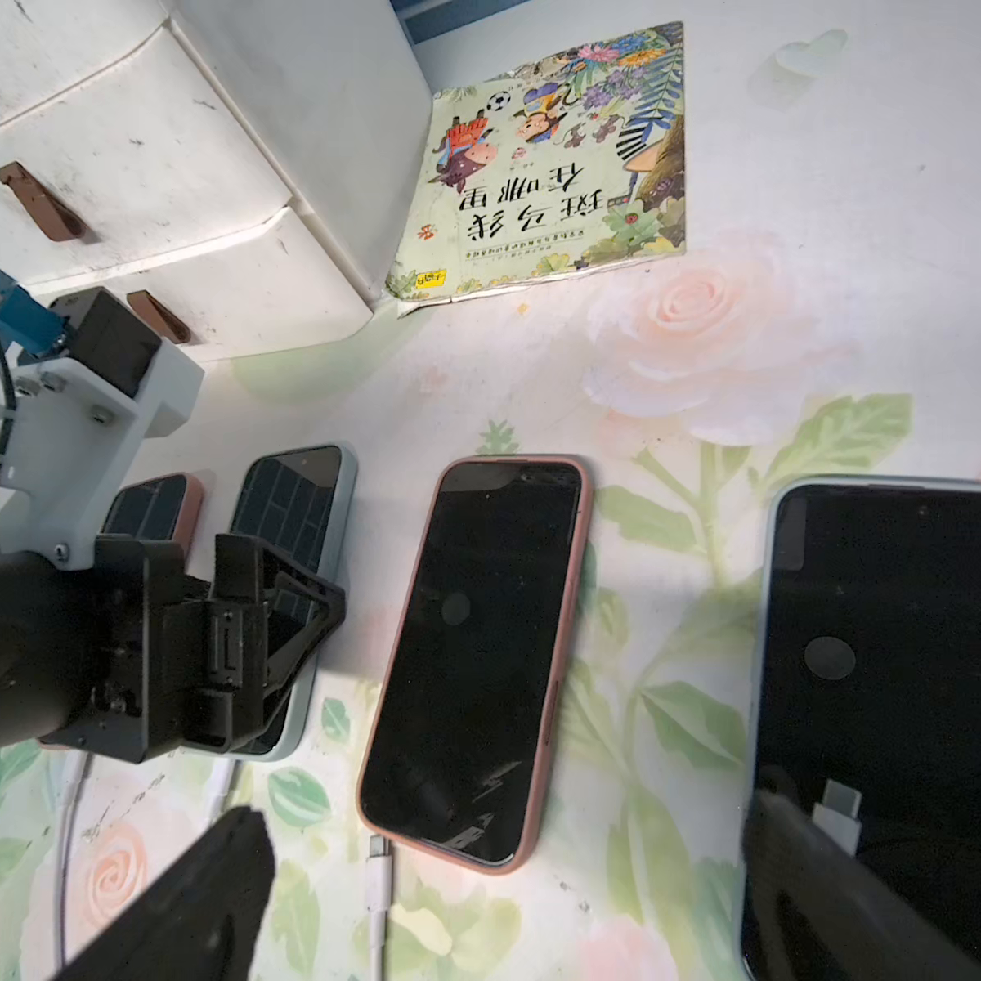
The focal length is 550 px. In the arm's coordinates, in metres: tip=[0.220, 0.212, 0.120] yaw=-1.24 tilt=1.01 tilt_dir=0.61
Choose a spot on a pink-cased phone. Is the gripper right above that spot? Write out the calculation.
Pink-cased phone: at (585, 492)
Spot straight below the gripper: (628, 825)
Offset right in the image ≈ -0.003 m
Offset up in the image ≈ 0.115 m
Image right, in the arm's axes = (cos(yaw), sin(yaw)) = (cos(-1.24), sin(-1.24)) = (0.325, -0.946)
Image up, in the arm's axes = (-sin(yaw), cos(yaw)) = (0.946, 0.325)
Move = offset right · image right + offset up · image up = -0.003 · (0.325, -0.946) + 0.115 · (0.946, 0.325) = (0.108, 0.040) m
New position = tip + move = (0.220, 0.212) + (0.108, 0.040) = (0.328, 0.252) m
Length of the move = √(0.108² + 0.040²) = 0.115 m
Lined up (within 0.02 m)? 0.115 ≥ 0.02, so no
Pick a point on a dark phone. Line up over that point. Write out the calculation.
Dark phone: at (291, 481)
Spot straight below the gripper: (628, 825)
Offset right in the image ≈ -0.163 m
Offset up in the image ≈ 0.151 m
Image right, in the arm's axes = (cos(yaw), sin(yaw)) = (cos(-1.24), sin(-1.24)) = (0.325, -0.946)
Image up, in the arm's axes = (-sin(yaw), cos(yaw)) = (0.946, 0.325)
Move = offset right · image right + offset up · image up = -0.163 · (0.325, -0.946) + 0.151 · (0.946, 0.325) = (0.090, 0.203) m
New position = tip + move = (0.220, 0.212) + (0.090, 0.203) = (0.310, 0.415) m
Length of the move = √(0.090² + 0.203²) = 0.222 m
Lined up before the move (within 0.02 m)? 0.222 ≥ 0.02, so no
